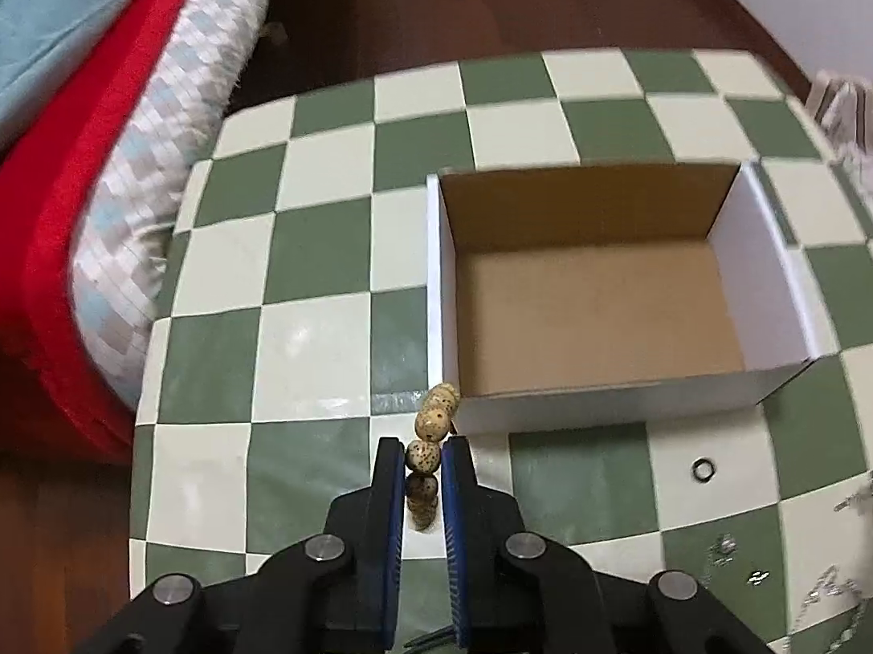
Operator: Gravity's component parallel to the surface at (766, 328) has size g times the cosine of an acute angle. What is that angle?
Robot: 0°
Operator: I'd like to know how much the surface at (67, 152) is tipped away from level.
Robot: 7°
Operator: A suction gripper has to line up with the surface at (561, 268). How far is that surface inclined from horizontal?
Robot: 0°
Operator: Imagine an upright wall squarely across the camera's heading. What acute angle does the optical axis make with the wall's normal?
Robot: 64°
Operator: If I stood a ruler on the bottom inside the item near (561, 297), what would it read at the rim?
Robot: 6.9 centimeters
